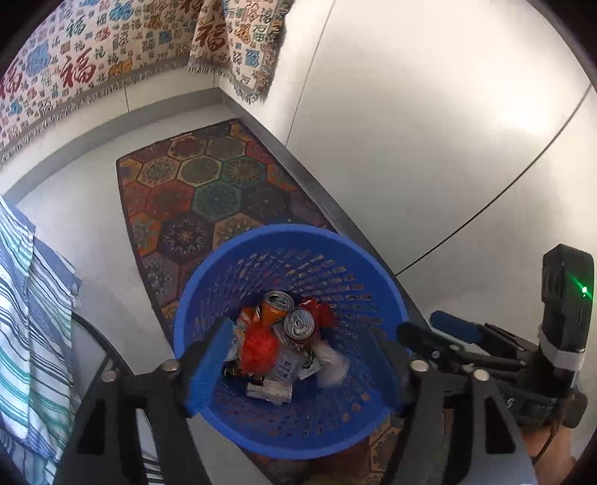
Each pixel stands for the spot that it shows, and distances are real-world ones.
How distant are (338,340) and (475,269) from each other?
0.263 meters

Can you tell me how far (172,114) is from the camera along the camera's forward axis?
665mm

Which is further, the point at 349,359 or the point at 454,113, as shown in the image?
the point at 349,359

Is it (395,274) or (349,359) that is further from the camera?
(395,274)

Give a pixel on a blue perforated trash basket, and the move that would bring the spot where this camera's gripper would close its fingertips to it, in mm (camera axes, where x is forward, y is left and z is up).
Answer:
[261, 429], offset (68, 36, -156)

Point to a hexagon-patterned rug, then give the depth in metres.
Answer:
(209,187), 0.565 metres

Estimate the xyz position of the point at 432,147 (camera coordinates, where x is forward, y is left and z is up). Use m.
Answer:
(0.265, -0.203, 0.160)

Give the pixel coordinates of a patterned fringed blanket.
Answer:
(93, 63)

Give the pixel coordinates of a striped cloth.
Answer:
[34,317]

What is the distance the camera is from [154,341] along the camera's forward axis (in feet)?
1.231

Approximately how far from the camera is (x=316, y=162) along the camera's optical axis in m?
0.488

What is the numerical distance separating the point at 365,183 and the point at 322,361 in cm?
33.5

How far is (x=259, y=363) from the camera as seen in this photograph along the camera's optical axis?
0.335 metres

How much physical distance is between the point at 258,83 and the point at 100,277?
1.995ft

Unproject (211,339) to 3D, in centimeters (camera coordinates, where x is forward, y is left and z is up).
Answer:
(9.2, 3.7, -3.7)

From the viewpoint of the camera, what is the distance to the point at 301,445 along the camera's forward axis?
0.551ft

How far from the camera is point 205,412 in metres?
0.152

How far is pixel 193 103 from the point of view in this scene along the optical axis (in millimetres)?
677

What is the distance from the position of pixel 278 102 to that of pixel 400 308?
52.8cm

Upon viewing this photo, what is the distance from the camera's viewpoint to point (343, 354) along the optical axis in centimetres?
35.2

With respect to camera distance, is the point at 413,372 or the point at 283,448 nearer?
the point at 413,372

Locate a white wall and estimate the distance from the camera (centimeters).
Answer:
[429, 131], 25.4 centimeters
